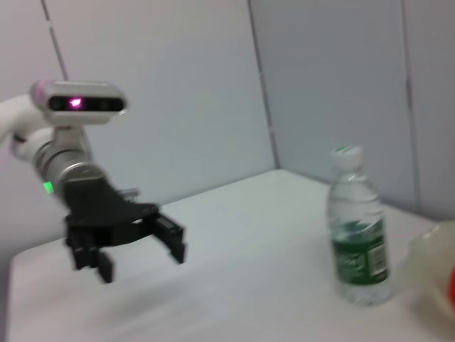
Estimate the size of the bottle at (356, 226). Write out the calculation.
Actual span ≈ 18.1 cm
Endpoints: (344, 147), (369, 305)
Span in pixels = √((369 − 344)² + (305 − 147)²) = 160 px
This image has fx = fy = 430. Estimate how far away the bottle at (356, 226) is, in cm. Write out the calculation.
Depth = focal length × actual span ÷ span in pixels = 430 × 18.1 ÷ 160 = 48.6 cm
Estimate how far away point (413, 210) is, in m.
0.701
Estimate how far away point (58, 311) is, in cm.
58.9
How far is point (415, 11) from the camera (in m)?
0.573
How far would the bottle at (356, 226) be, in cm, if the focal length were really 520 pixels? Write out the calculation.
Depth = focal length × actual span ÷ span in pixels = 520 × 18.1 ÷ 160 = 58.8 cm
